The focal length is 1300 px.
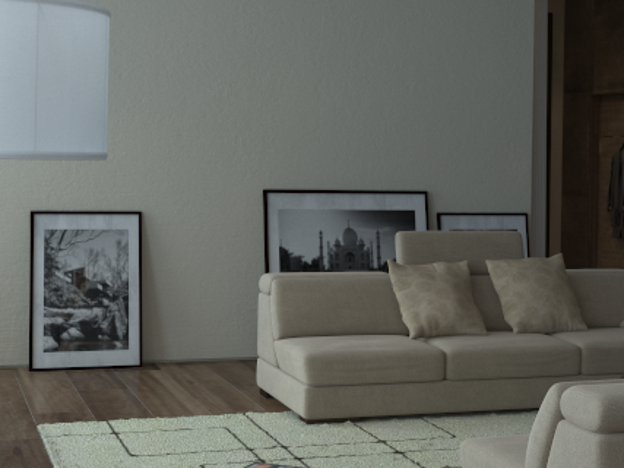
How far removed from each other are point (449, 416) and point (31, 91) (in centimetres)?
439

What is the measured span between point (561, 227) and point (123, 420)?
22.7 ft

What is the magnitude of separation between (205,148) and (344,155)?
0.97 meters

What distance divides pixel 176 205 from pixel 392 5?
204 centimetres

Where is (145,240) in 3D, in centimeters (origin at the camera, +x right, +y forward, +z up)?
(-108, 853, -4)

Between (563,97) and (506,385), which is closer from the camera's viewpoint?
(506,385)

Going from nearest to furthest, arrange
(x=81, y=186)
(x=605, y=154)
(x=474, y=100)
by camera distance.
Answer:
(x=81, y=186)
(x=474, y=100)
(x=605, y=154)

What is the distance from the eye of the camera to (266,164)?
874 centimetres

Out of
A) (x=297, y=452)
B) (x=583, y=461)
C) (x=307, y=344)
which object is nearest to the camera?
(x=583, y=461)

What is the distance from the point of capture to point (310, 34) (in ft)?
28.7

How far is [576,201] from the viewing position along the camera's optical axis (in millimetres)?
12340

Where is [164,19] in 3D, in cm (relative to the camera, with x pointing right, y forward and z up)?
(-97, 847, 140)

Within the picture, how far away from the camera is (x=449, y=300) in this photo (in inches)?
283

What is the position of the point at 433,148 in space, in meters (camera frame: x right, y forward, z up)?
(0.85, 9.07, 0.60)

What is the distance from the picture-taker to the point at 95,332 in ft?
27.3

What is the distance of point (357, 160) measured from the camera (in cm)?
892

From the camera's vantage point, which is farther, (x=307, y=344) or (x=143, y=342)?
(x=143, y=342)

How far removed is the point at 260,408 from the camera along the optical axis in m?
7.12

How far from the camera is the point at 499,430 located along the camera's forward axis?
258 inches

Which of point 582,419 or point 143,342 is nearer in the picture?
point 582,419

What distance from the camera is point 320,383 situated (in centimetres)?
661

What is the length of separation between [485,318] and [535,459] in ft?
10.9

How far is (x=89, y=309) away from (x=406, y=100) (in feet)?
8.47
